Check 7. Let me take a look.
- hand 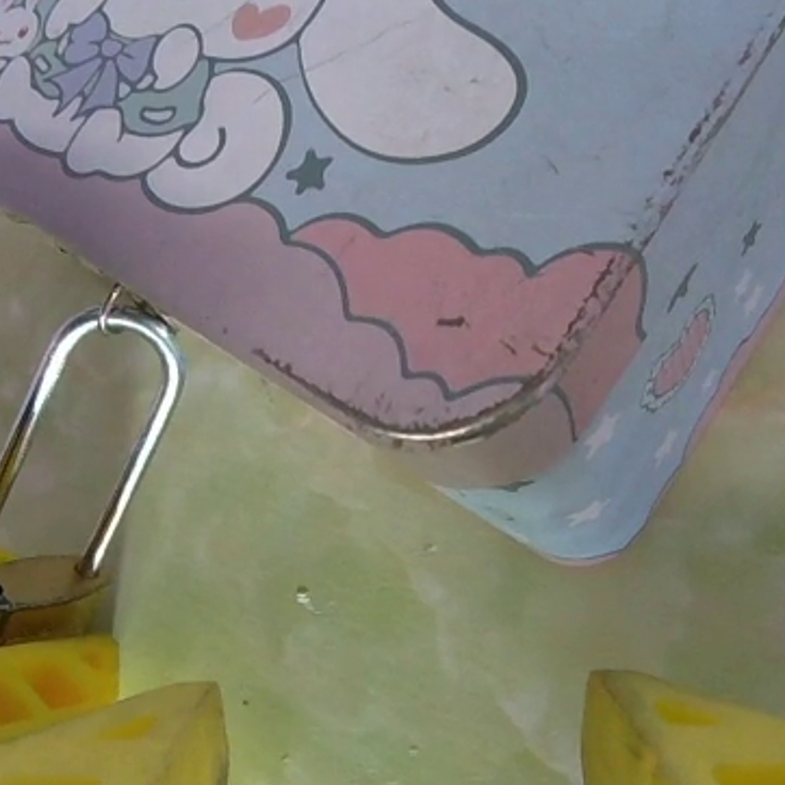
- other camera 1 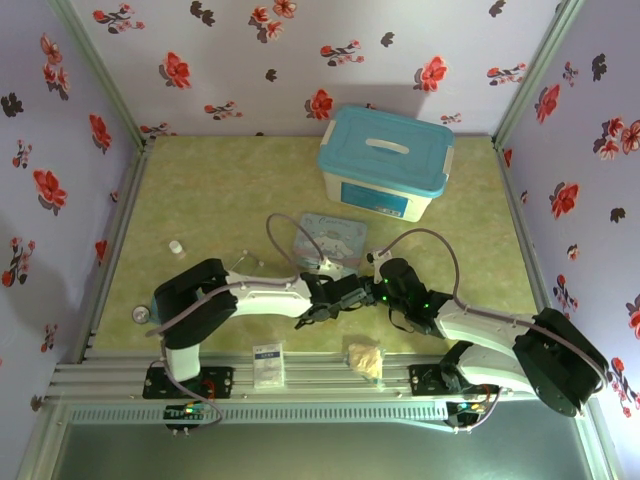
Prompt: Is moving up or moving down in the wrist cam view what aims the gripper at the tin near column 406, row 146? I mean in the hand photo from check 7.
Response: Up.

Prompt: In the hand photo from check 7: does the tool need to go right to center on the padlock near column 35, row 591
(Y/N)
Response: N.

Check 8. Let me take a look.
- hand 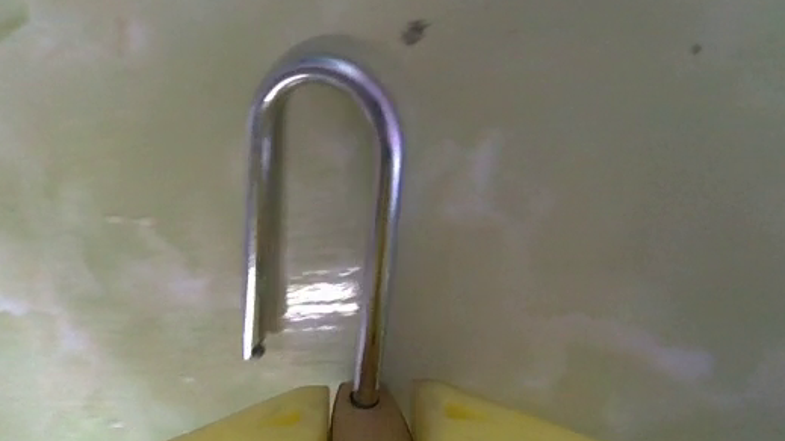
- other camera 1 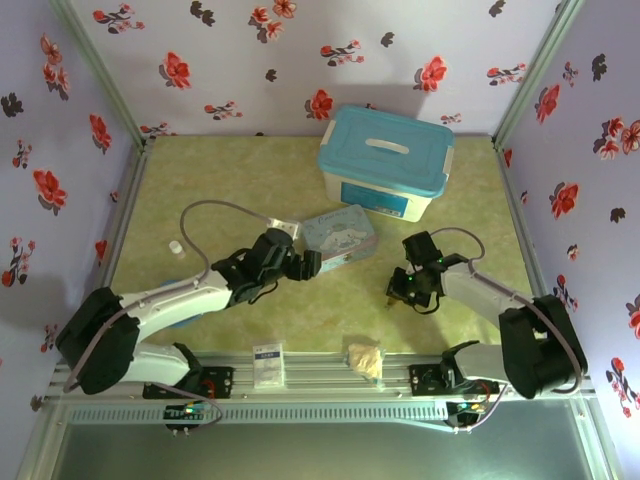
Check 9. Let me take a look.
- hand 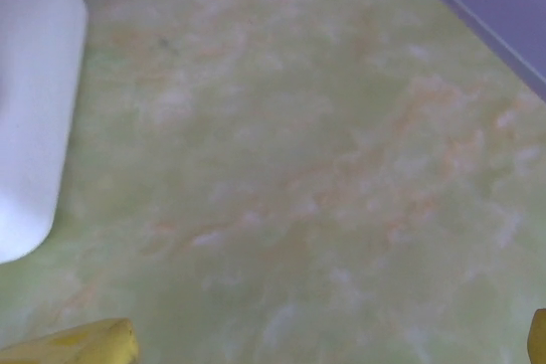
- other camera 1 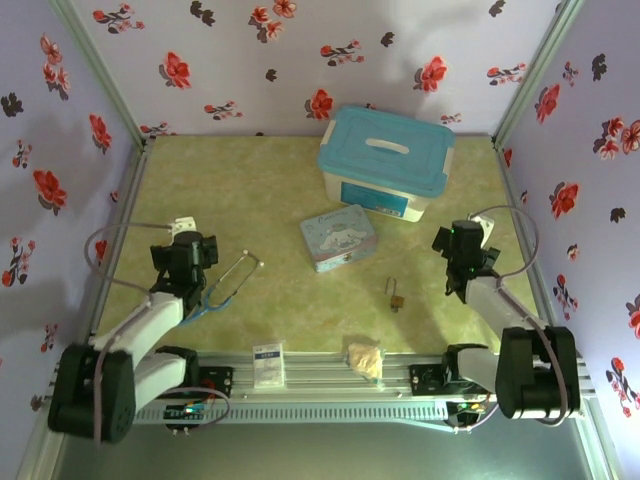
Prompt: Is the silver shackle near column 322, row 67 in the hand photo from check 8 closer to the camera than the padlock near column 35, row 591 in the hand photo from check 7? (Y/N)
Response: Y.

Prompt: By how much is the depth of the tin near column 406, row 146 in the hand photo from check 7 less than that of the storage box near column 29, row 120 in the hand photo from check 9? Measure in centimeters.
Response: 8.4 centimetres.

